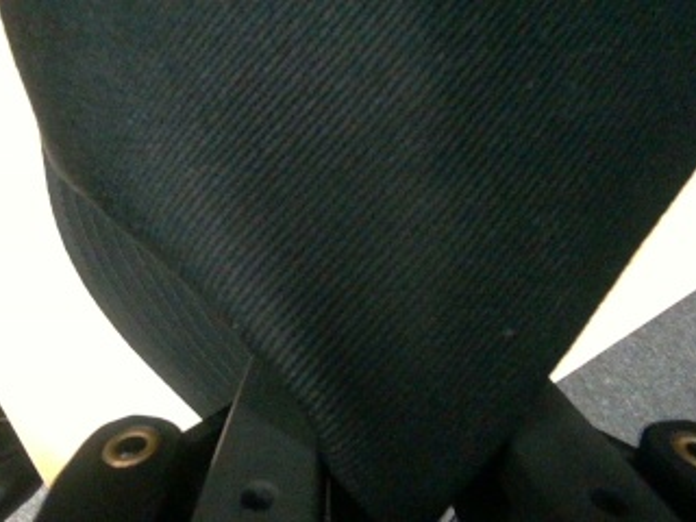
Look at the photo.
depth of pixel (516, 444)
Answer in centimeters.
6.6cm

Camera distance of the black twill at (379, 196)? Answer in centimeters.
6.2cm

